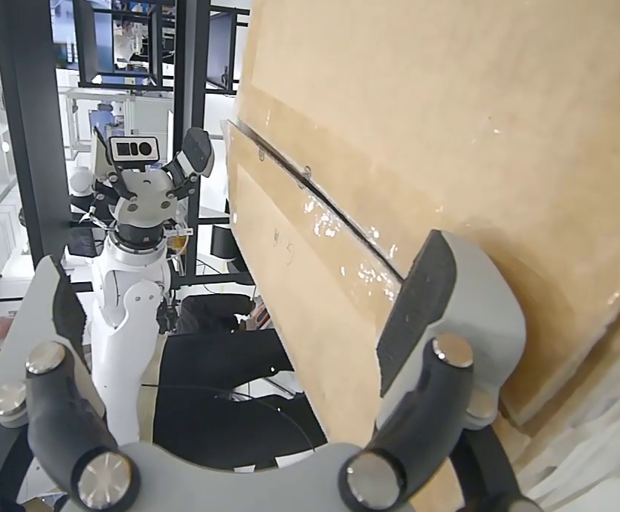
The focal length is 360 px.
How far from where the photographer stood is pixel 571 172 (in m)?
0.079

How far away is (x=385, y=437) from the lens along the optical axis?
2.76 inches

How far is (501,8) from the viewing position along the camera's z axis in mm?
87

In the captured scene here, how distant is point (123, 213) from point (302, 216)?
27.1 centimetres

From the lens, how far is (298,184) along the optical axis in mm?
196

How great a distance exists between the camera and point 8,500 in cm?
6.0

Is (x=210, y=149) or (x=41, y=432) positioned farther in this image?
(x=210, y=149)

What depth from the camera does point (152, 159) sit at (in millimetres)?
445

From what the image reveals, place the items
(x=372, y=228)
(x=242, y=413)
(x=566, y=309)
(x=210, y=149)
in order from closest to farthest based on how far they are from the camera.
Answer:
(x=566, y=309), (x=372, y=228), (x=210, y=149), (x=242, y=413)

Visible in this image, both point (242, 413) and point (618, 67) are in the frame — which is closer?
point (618, 67)

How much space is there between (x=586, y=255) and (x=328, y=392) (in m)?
0.133

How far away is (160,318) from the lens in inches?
19.81

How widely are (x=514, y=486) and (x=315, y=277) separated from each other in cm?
11.9

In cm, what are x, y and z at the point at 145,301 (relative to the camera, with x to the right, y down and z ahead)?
(-21.9, 6.2, 46.2)

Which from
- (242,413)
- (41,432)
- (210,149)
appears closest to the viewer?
(41,432)

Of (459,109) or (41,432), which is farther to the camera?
(459,109)

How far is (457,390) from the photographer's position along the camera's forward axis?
0.074 metres

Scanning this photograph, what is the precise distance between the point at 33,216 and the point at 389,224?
2.399 ft

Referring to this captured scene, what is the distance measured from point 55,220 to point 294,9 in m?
0.773

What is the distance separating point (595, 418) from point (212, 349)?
82.5cm

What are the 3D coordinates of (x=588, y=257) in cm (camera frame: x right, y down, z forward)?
(5.5, 0.0, 7.7)

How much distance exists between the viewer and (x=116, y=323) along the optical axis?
1.533ft

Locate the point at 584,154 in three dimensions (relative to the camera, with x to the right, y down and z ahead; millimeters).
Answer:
(55, -20, 76)
